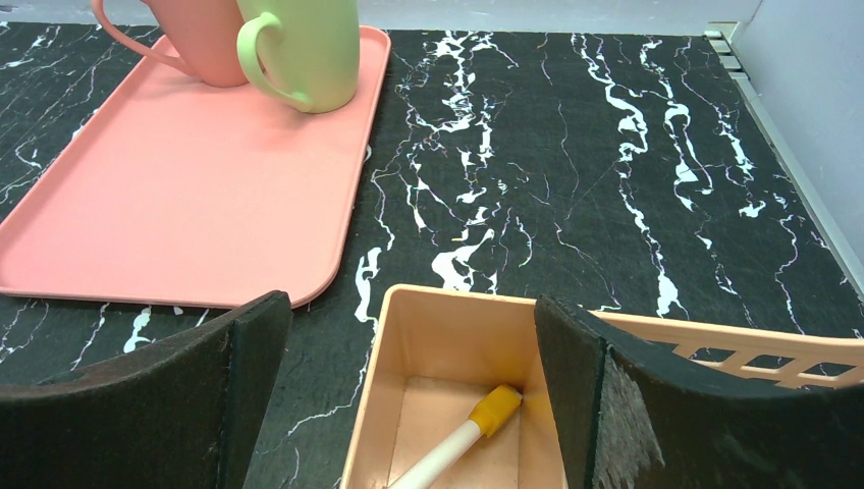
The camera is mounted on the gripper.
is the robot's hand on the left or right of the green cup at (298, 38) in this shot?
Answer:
right
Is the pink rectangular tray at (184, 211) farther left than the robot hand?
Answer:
yes
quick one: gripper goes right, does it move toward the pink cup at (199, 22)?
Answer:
no
